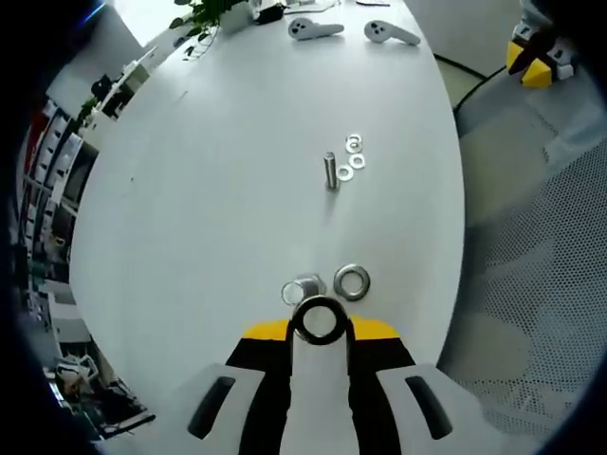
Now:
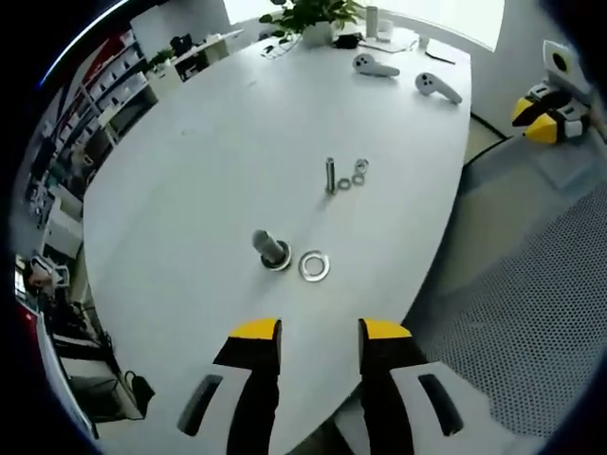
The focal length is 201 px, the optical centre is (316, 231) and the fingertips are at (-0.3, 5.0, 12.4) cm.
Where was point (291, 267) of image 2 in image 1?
[327, 292]
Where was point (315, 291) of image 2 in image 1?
[362, 308]
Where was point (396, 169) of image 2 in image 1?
[391, 135]
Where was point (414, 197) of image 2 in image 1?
[422, 162]
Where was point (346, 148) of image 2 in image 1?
[328, 131]
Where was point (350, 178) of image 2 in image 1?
[348, 164]
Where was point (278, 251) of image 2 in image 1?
[308, 284]
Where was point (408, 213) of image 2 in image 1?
[423, 183]
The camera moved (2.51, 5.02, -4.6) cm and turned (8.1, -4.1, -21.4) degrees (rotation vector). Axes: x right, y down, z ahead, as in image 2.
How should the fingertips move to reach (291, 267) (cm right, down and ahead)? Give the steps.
Match in image 1: (327, 292)
Lens distortion: small
With the camera's turn undone = (327, 292) rotated by (-8.1, 4.1, 21.4) degrees = (312, 327)
Disparity in y = 327 - 267 = 60 px
Pixels from centre = 327 - 231 = 96 px
Depth = (focal length × move down - pixels from centre × move ahead) / disparity = (201 × 5.02 - 96 × (-4.6)) / 60 = (1009.02 - (-441.6)) / 60 = 1450.62 / 60 = 24.2 cm
Right of the camera ≈ -3.0 cm
Down from the camera ≈ 4.5 cm
From the fingertips = (right, down, depth) - fingertips = (-3.0, 4.5, 24.2) - (-0.3, 5.0, 12.4) = (-2.7, -0.5, 11.8) cm
Between the fingers? no
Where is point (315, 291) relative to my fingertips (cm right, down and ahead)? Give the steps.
Match in image 1: (362, 308)
Lens distortion: small
With the camera's turn undone = (362, 308) rotated by (-8.1, 4.1, 21.4) degrees = (341, 359)
Disparity in y = 359 - 291 = 68 px
Pixels from centre = 359 - 231 = 128 px
Depth = (focal length × move down - pixels from centre × move ahead) / disparity = (201 × 5.02 - 128 × (-4.6)) / 68 = (1009.02 - (-588.8)) / 68 = 1597.82 / 68 = 23.5 cm
Right of the camera ≈ -0.1 cm
Down from the camera ≈ 7.2 cm
From the fingertips = (right, down, depth) - fingertips = (-0.1, 7.2, 23.5) - (-0.3, 5.0, 12.4) = (0.2, 2.2, 11.1) cm
Between the fingers? no
